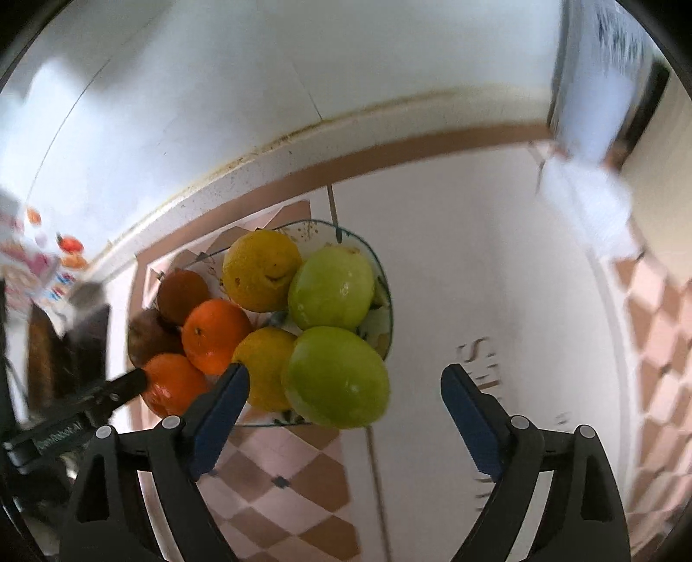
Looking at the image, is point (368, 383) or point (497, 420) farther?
point (368, 383)

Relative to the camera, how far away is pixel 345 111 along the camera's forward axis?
0.700 ft

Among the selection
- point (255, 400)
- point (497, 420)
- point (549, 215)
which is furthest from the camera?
point (549, 215)

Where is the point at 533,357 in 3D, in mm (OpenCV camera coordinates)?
(139, 47, 156)

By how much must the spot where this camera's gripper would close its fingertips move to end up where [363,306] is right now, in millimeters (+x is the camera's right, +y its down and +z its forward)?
(10, -29, 30)

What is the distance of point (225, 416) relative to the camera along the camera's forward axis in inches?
3.36

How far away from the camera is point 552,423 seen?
136 mm

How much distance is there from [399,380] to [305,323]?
3.16 inches

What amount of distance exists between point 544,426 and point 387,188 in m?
0.242

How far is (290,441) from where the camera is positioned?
0.190 meters

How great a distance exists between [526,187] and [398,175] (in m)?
0.124

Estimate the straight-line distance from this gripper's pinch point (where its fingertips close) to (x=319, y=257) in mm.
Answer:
68

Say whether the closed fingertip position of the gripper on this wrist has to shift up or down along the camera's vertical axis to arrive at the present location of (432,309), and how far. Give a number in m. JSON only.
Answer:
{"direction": "up", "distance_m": 0.025}

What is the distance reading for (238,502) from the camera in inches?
7.21

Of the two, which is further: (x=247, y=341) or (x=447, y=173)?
(x=447, y=173)

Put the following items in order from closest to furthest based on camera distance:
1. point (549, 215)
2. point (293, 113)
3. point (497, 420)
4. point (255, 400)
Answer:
point (497, 420) → point (255, 400) → point (549, 215) → point (293, 113)

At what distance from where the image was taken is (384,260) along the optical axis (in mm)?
211

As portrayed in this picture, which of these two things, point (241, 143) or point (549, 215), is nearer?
point (549, 215)

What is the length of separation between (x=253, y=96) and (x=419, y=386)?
274 millimetres

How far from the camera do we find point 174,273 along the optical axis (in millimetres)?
209

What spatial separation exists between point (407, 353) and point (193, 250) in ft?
0.873

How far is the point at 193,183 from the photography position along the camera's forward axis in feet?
0.846

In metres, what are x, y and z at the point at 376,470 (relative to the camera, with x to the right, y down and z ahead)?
(0.024, 0.131, 0.166)

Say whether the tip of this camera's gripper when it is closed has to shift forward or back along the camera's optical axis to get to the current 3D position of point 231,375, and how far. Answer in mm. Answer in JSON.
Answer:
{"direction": "back", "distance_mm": 30}

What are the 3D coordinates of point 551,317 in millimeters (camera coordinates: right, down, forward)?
(158, 18, 159)

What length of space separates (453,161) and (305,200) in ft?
0.495

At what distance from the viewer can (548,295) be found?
0.537ft
